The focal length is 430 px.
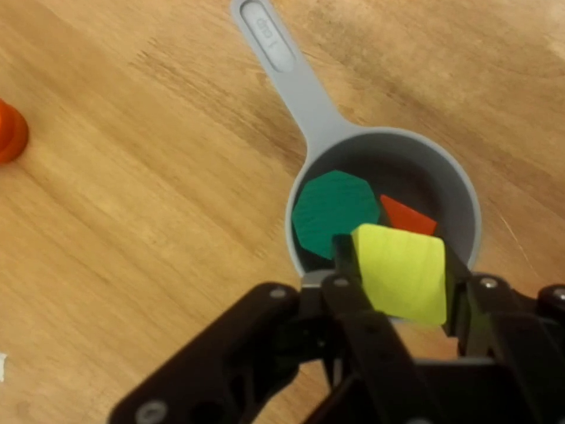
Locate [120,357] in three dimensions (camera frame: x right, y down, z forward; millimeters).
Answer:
(-93, 84, 254)

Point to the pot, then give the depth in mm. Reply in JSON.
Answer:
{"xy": [402, 133], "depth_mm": 186}

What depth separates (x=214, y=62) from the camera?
0.26 meters

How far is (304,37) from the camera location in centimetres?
25.7

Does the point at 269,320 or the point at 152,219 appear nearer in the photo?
the point at 269,320

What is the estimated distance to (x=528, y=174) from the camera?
239 mm

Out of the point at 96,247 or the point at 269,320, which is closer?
the point at 269,320

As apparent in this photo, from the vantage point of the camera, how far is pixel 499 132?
24.2 cm

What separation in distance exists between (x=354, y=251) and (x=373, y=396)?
77mm

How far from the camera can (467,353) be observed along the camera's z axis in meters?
0.12

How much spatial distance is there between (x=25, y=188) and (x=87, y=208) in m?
0.04

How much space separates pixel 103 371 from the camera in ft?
0.83

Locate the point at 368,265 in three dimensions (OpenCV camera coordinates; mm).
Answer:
(29, 18, 141)

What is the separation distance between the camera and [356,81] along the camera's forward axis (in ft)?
0.83

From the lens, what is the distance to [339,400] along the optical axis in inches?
3.36

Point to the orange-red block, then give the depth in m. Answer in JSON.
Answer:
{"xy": [406, 217], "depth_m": 0.207}

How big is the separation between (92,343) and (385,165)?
0.19 meters

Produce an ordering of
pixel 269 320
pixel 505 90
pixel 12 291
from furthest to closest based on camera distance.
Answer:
pixel 12 291, pixel 505 90, pixel 269 320

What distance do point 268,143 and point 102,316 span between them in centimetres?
13.9

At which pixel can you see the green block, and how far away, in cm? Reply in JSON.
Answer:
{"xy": [333, 208], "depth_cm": 19.0}

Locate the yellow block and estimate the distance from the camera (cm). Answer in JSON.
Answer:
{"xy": [400, 274], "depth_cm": 14.0}
